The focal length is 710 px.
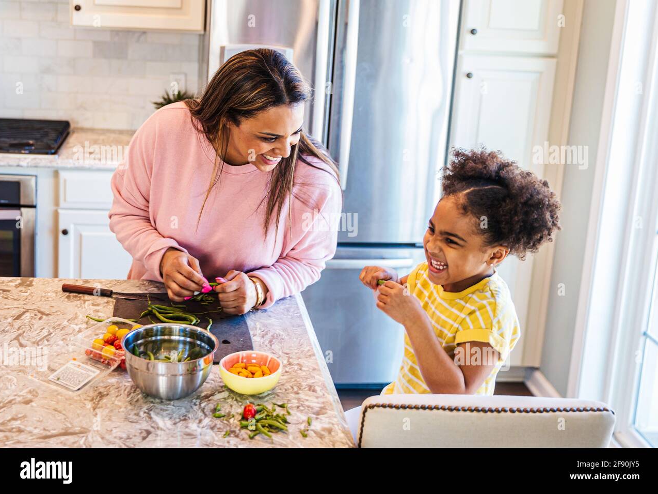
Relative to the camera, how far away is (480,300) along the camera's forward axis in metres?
1.51

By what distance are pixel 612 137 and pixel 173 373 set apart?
2014 mm

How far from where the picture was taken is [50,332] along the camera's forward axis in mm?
1474

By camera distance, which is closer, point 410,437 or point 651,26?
point 410,437

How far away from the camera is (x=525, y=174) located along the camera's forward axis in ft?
5.13

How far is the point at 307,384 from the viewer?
1.33 m

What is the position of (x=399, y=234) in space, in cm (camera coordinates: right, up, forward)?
(30, 5, 301)

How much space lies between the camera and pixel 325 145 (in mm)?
2873

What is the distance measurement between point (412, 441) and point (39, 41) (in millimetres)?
2994

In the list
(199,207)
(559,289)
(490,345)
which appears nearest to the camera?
(490,345)

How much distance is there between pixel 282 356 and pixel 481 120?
1849mm

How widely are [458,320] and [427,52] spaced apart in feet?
5.30

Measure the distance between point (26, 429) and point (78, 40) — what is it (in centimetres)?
272

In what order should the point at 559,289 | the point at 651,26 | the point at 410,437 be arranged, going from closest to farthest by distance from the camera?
the point at 410,437 → the point at 651,26 → the point at 559,289

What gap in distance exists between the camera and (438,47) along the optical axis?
9.34 ft

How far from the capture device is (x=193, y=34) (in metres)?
3.45

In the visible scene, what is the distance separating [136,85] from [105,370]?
245 cm

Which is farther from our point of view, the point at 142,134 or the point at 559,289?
the point at 559,289

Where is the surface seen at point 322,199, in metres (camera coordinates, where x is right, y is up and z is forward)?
(-0.02, 0.12, 1.79)

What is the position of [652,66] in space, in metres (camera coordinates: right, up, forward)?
(1.15, 0.64, 2.52)

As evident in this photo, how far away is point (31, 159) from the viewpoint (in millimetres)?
2898

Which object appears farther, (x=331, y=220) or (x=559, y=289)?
(x=559, y=289)

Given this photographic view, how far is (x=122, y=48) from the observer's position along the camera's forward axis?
3441mm
